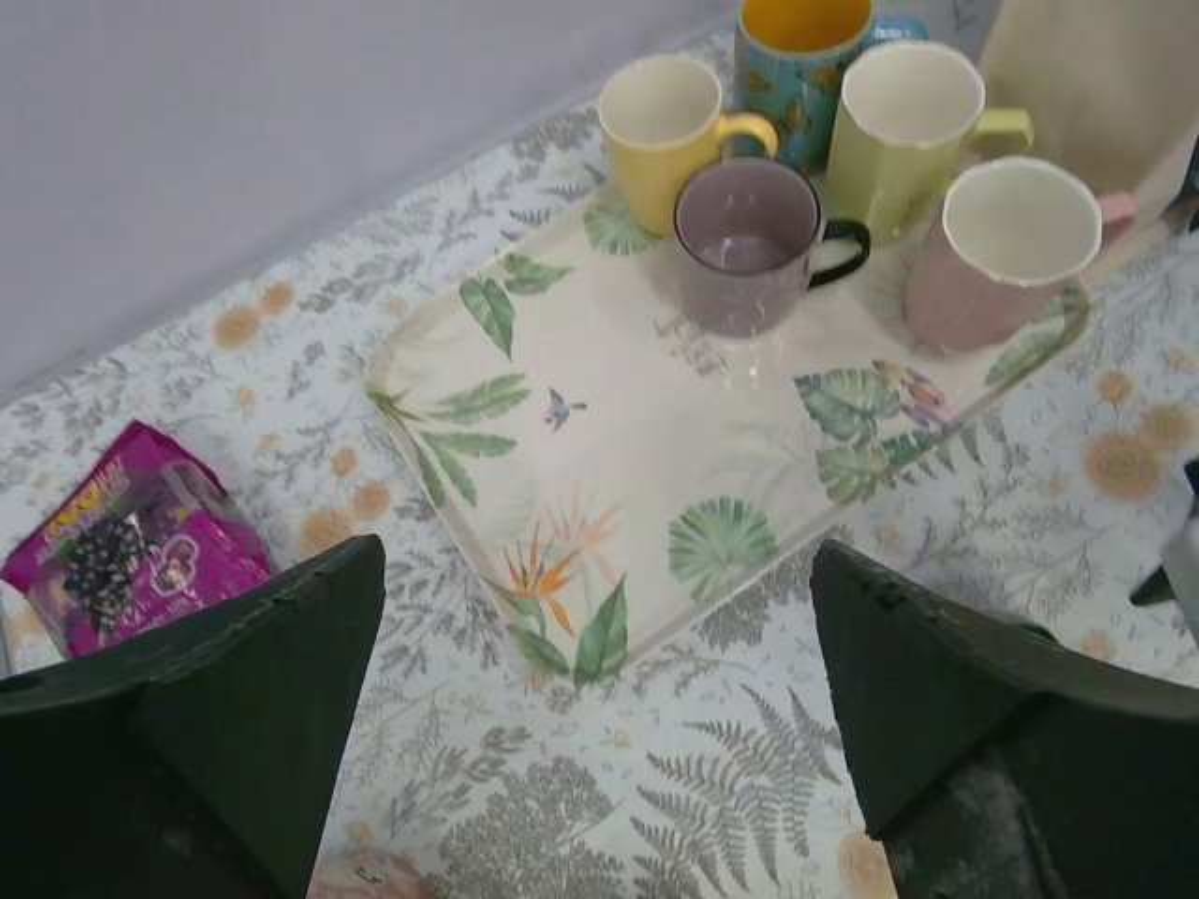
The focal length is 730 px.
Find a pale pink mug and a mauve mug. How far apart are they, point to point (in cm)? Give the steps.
Pale pink mug: at (1021, 225), depth ≈ 42.7 cm
Mauve mug: at (752, 225), depth ≈ 51.3 cm
Gap in the image plane ≈ 14.4 cm
Depth gap = 51.3 - 42.7 = 8.6 cm
Total distance = √(gap in the image plane² + depth gap²) = √(14.4² + 8.6²) = 16.8 cm
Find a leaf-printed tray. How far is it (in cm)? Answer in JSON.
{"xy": [622, 463], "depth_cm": 50.2}
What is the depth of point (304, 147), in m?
0.541
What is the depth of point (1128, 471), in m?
0.460
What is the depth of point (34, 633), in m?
0.533
